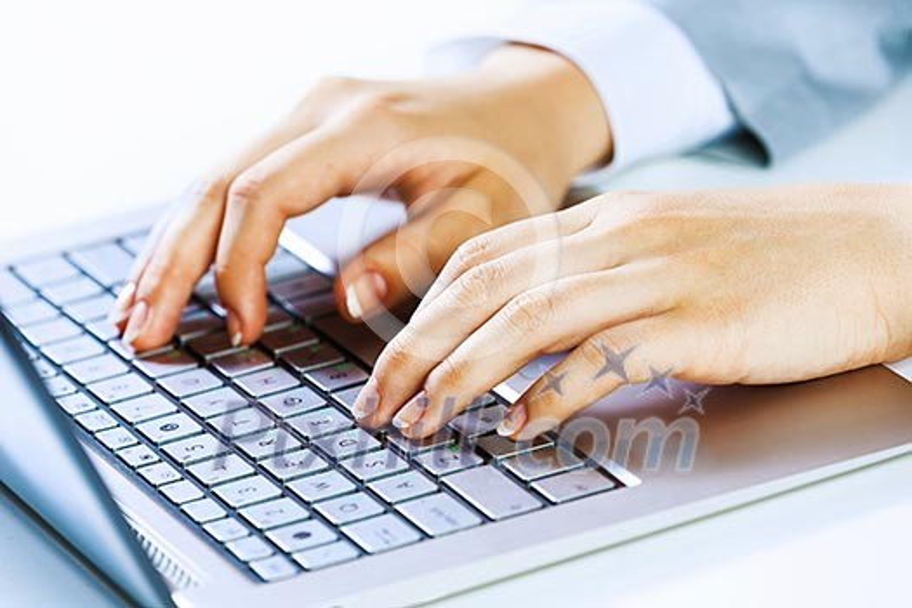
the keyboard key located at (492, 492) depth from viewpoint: 68 cm.
